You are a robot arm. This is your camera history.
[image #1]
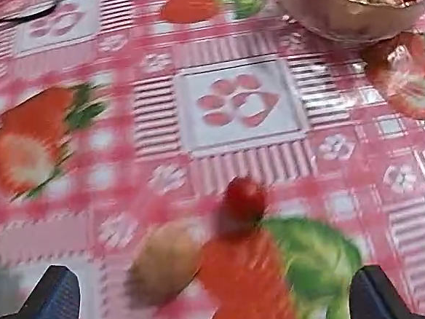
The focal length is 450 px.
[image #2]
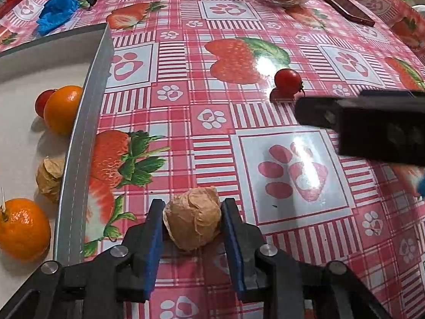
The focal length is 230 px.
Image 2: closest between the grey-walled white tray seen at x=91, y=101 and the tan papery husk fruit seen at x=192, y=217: The tan papery husk fruit
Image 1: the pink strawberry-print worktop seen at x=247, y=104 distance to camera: 272 mm
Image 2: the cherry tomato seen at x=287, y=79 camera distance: 167 mm
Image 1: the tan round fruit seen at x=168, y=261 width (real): 29 mm
